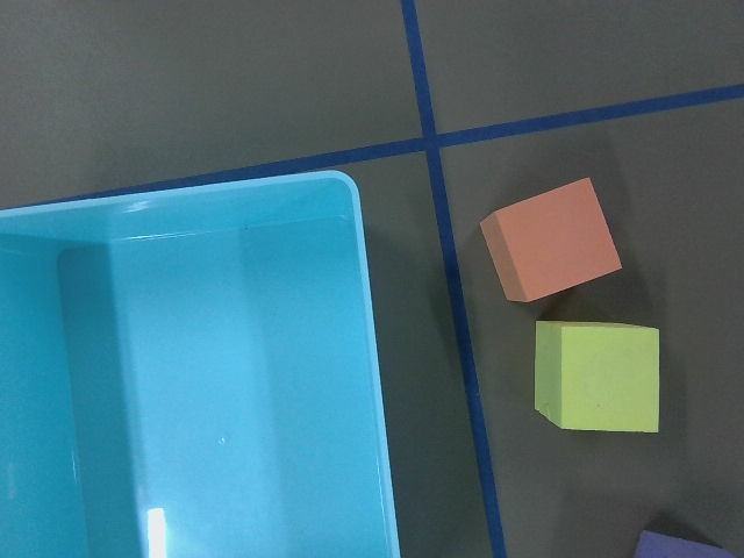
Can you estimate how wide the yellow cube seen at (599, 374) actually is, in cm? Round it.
Around 8 cm, I'd say.
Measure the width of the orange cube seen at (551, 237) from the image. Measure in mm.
Close to 75 mm.
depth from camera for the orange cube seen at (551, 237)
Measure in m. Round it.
Around 0.34 m.
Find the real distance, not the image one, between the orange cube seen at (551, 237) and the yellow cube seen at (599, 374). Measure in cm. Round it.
My estimate is 9 cm.
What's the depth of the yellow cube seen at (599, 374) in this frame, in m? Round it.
It's roughly 0.33 m from the lens.
